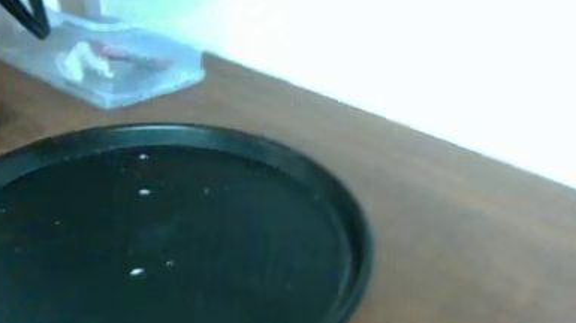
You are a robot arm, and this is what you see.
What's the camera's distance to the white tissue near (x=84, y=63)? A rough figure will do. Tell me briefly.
The white tissue near (x=84, y=63) appears at a camera distance of 65 centimeters.
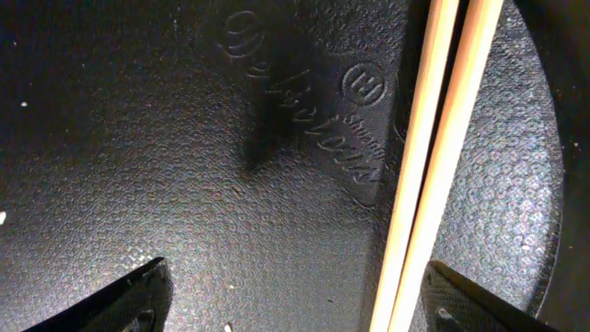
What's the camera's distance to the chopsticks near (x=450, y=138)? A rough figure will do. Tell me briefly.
The chopsticks near (x=450, y=138) appears at a camera distance of 10 centimeters.
